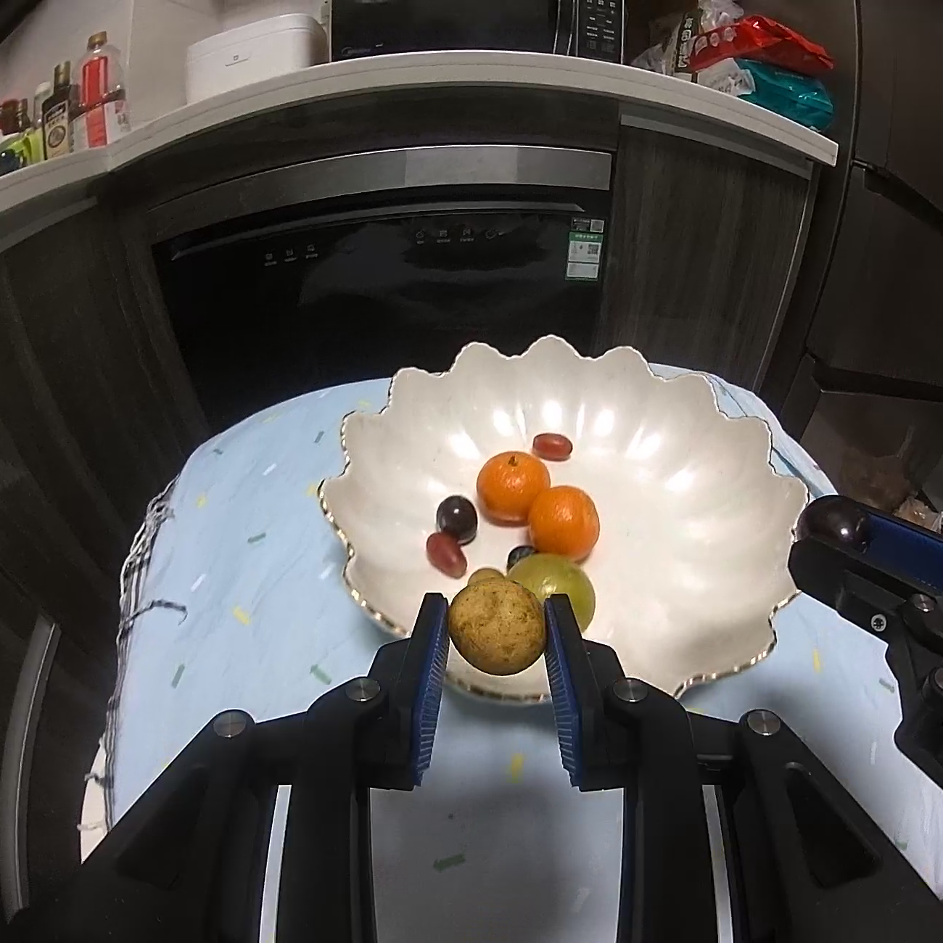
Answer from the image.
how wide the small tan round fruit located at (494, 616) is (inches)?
~1.0 inches
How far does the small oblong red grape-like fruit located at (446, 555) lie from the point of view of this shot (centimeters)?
~25.0 centimeters
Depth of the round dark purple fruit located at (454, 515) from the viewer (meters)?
~0.263 meters
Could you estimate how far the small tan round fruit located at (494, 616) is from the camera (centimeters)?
~10.6 centimeters
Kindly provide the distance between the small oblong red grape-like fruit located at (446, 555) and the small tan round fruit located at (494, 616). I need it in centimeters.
~14.7 centimeters
